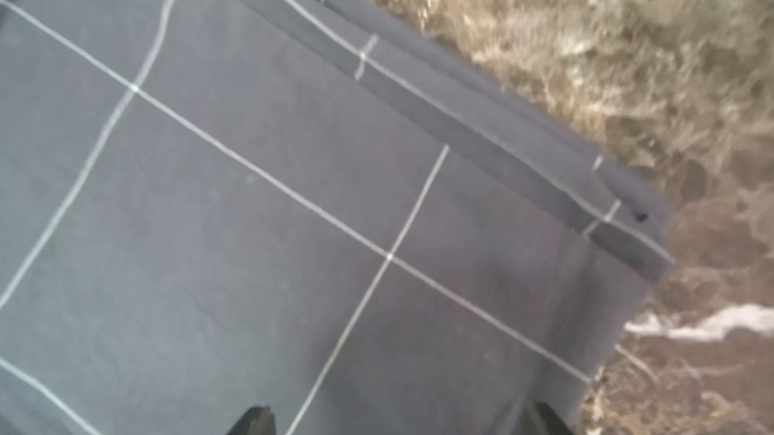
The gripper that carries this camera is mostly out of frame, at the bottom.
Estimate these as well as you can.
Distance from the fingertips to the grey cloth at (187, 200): 91 mm.
